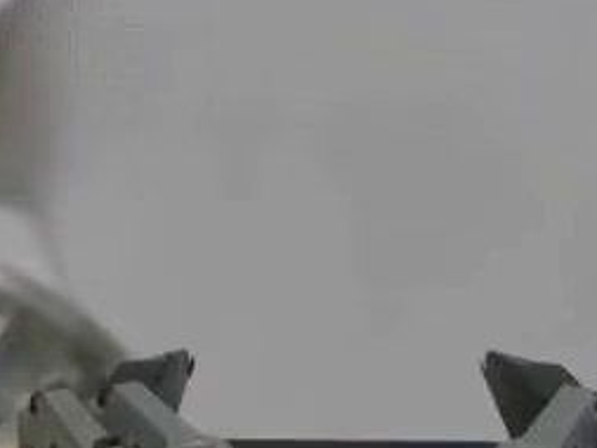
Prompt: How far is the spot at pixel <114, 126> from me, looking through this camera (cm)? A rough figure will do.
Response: 88 centimeters.

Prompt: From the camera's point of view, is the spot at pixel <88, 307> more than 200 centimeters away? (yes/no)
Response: No.

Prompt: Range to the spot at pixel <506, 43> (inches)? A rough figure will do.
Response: 20 inches.

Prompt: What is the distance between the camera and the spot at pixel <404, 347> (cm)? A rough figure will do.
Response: 52 centimeters.

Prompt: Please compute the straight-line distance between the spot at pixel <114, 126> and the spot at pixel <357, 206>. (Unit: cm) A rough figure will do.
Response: 41 centimeters.

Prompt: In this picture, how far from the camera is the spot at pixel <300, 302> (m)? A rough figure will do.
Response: 0.60 meters.

